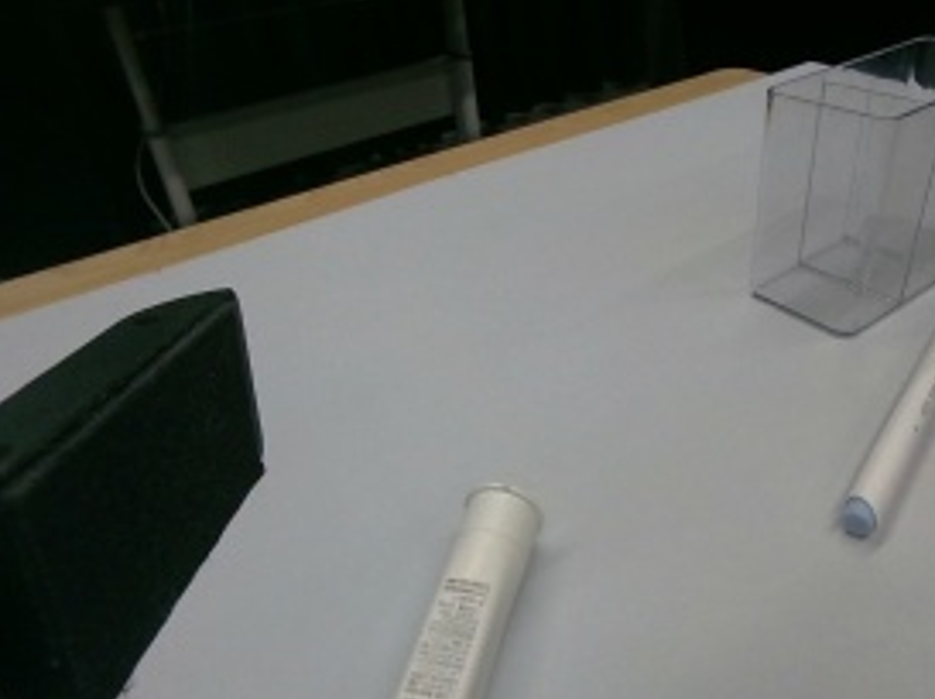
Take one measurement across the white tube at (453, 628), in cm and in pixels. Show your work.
True size: about 2.1 cm
Opposite edges: (427, 618), (497, 645)
Apparent size = sqrt((497 - 427)^2 + (645 - 618)^2) = 75 px
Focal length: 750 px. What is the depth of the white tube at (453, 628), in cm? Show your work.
Distance from the camera = focal length * true size / apparent size = 750 * 2.1 / 75 = 21.0 cm
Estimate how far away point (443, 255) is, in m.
0.437
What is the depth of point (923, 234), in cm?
33.9
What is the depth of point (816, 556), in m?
0.243
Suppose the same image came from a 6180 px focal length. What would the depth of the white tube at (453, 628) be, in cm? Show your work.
Distance from the camera = focal length * true size / apparent size = 6180 * 2.1 / 75 = 173.0 cm
